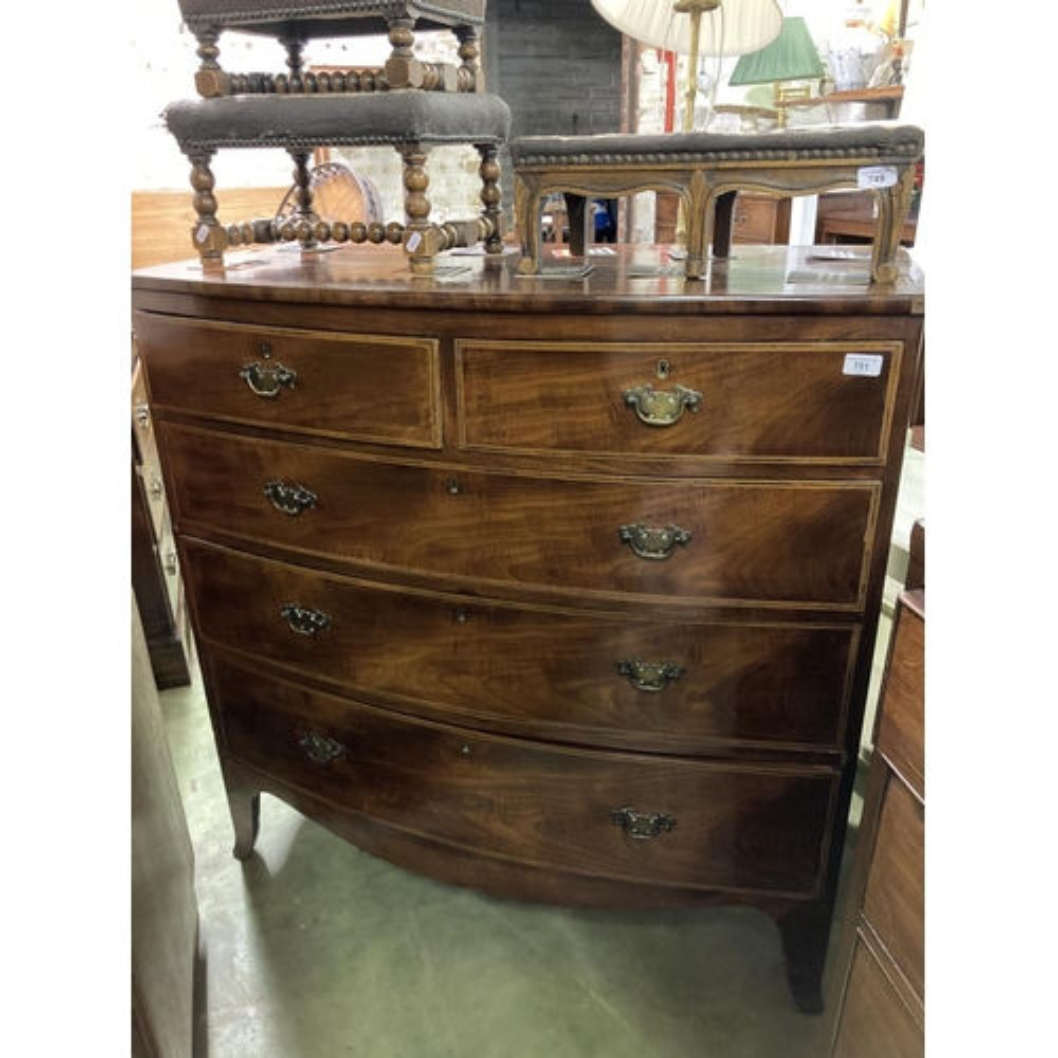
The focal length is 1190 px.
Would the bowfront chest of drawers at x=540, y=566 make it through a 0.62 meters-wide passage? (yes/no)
No.
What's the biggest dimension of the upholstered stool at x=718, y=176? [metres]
0.53 meters.
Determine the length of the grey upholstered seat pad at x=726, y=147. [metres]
0.54 meters.
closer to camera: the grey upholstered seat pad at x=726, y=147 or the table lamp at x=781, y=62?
The grey upholstered seat pad.
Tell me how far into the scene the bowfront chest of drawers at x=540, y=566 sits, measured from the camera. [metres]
1.71 meters.
